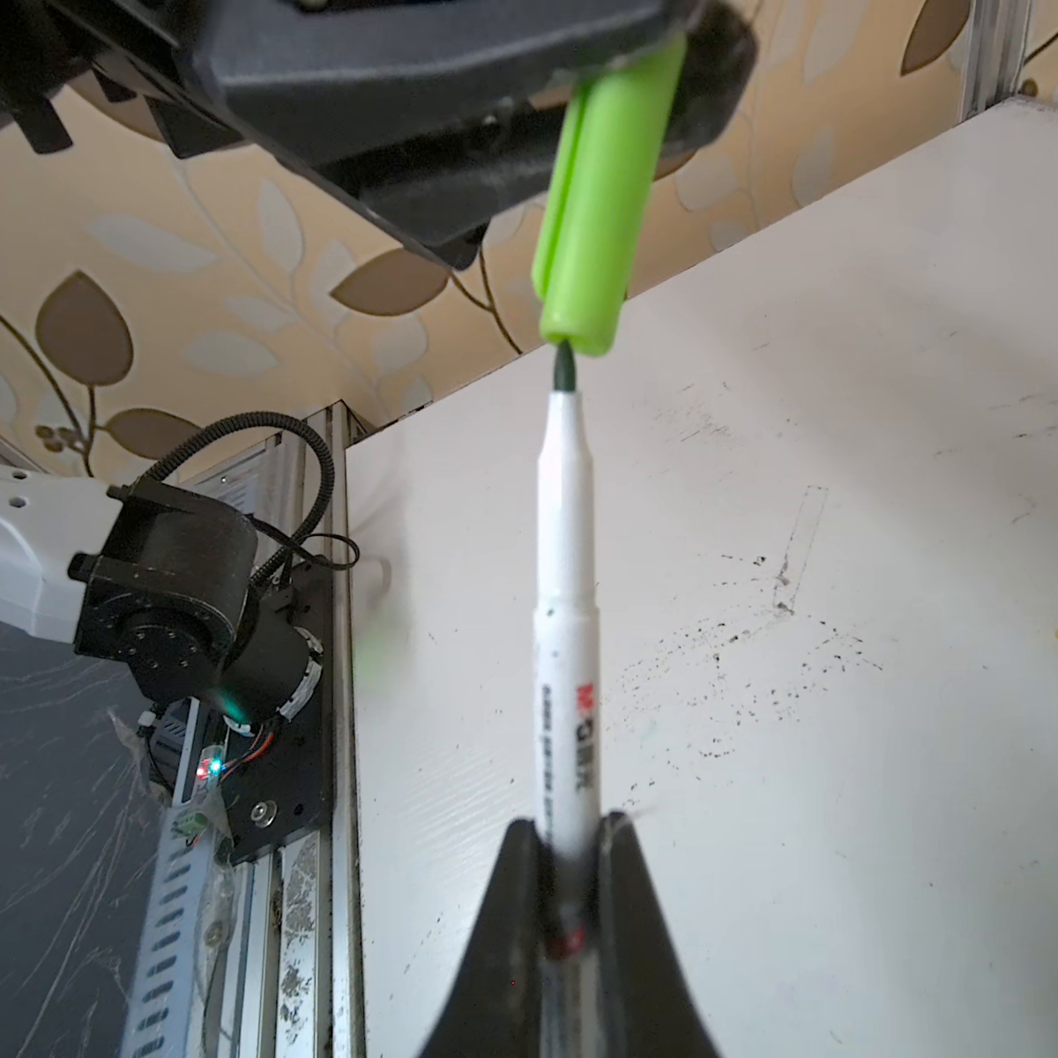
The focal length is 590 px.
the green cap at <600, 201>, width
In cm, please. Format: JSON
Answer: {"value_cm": 1.5}
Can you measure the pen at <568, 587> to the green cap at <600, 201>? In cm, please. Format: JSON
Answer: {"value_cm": 5.0}
